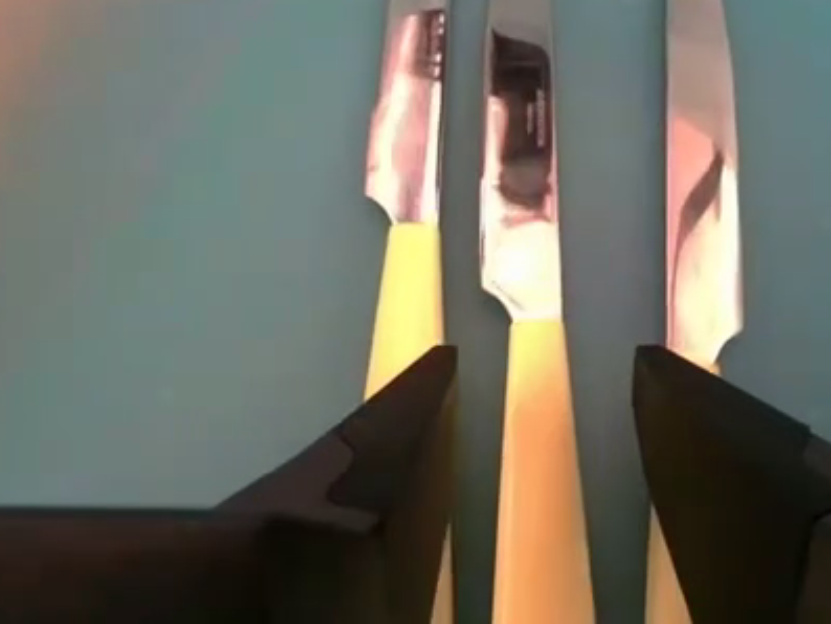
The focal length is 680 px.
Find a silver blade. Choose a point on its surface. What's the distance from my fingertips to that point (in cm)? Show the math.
Where the fingertips would meet: pixel (543, 373), depth ≈ 11.0 cm
Silver blade: pixel (407, 112), depth ≈ 13.7 cm
Ahead = object depth - fingertip depth = 13.7 - 11.0 = 2.7 cm
Right of the fingertips ≈ -2.5 cm
Down from the fingertips ≈ -4.8 cm
Total distance = √(ahead² + right² + down²) = √(2.7² + (-2.5)² + (-4.8)²) = 6.0 cm
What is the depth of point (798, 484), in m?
0.06
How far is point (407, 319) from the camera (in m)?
0.12
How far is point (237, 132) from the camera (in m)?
0.14
